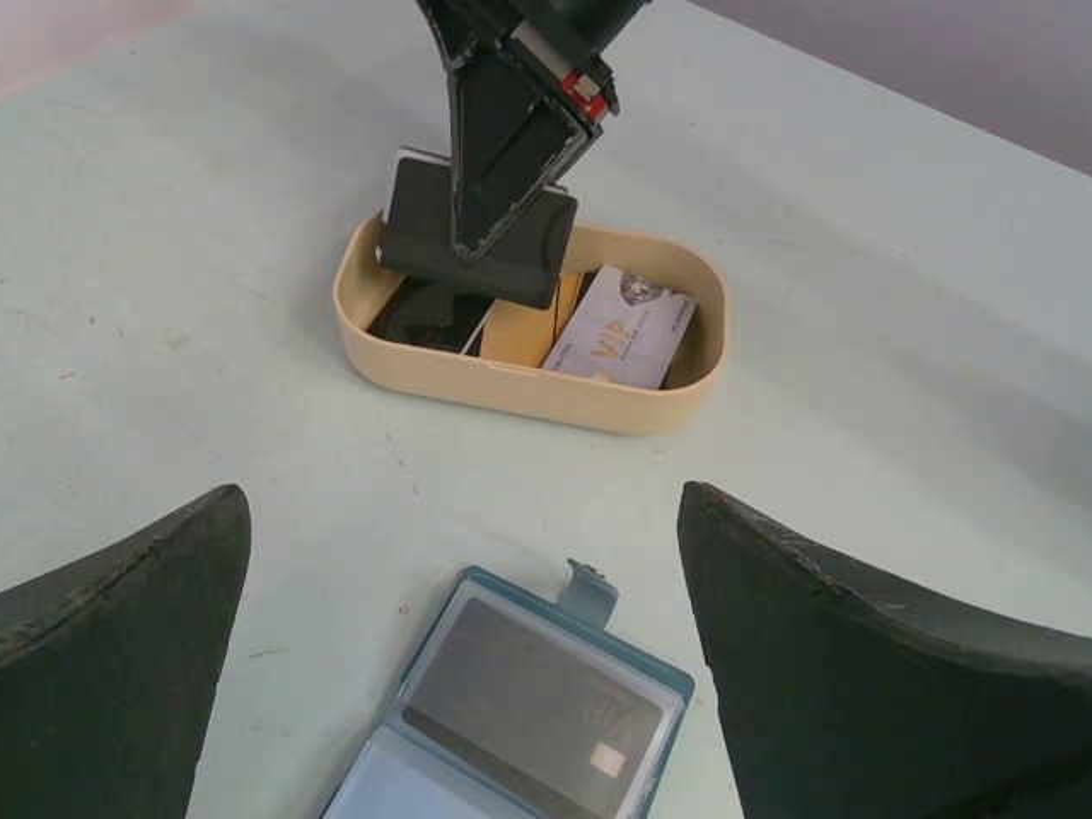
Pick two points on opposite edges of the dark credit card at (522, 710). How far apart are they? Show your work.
True size ≈ 8.5 cm
Edges: (433, 657), (634, 777)
Size in the image = √((634 - 433)² + (777 - 657)²) = 234 px
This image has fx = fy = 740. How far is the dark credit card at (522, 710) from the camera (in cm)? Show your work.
Distance from the camera = focal length · true size / size in the image = 740 · 8.5 / 234 = 26.9 cm
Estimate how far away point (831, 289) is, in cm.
42.0
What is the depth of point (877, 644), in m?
0.077
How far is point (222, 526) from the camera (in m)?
0.132
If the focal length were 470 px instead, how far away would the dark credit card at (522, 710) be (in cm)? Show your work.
Distance from the camera = focal length · true size / size in the image = 470 · 8.5 / 234 = 17.1 cm
